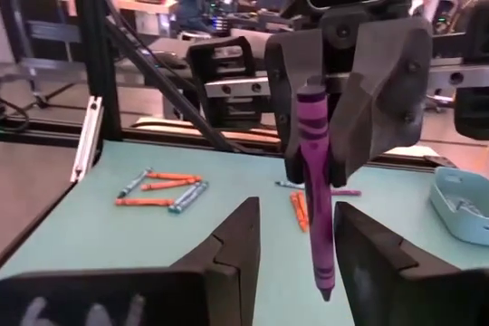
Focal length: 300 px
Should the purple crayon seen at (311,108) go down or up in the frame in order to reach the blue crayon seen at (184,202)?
down

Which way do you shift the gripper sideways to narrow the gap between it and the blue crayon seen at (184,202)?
left

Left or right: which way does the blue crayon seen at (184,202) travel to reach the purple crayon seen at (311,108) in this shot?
right

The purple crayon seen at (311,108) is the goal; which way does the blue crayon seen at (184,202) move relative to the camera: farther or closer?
closer

